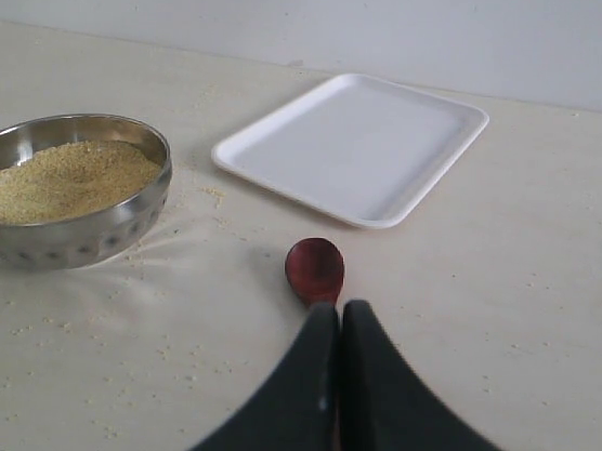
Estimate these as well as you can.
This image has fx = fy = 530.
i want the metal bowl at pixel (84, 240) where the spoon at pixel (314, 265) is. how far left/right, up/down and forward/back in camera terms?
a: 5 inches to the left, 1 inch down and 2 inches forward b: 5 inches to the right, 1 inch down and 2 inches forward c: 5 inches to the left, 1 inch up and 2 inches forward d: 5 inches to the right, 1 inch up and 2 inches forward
b: 5 inches to the right, 1 inch down and 2 inches forward
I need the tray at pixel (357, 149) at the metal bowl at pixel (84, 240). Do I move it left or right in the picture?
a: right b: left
b: left
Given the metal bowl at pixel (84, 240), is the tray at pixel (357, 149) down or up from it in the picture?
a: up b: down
a: up
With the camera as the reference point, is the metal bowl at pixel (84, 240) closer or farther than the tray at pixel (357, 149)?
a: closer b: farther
a: closer
